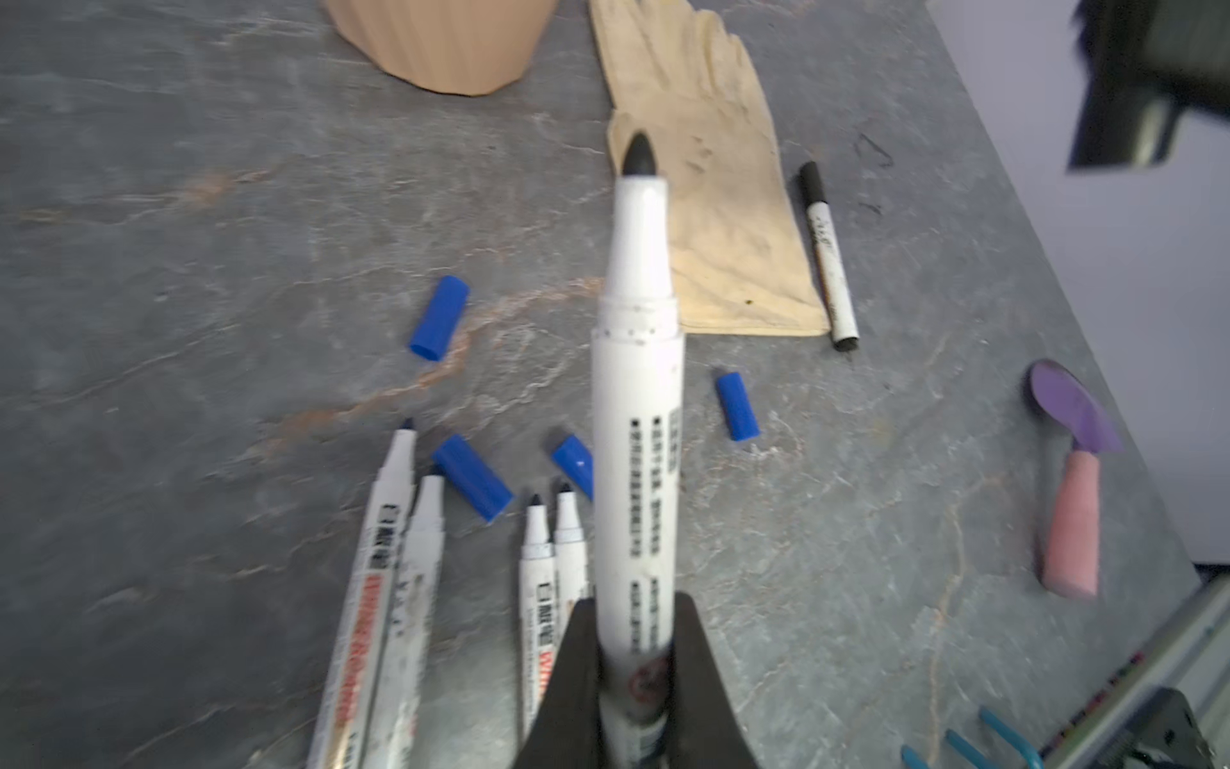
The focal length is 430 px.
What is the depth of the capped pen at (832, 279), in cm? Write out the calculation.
Actual size ≈ 13.6 cm
Edge pixels: (807, 162), (848, 351)
Apparent size = sqrt((848 - 807)^2 + (351 - 162)^2) = 193 px
Depth = focal length * actual size / apparent size = 430 * 13.6 / 193 = 30.3 cm
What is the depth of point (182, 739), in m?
0.130
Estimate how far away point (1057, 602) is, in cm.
30.1
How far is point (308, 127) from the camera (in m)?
0.197
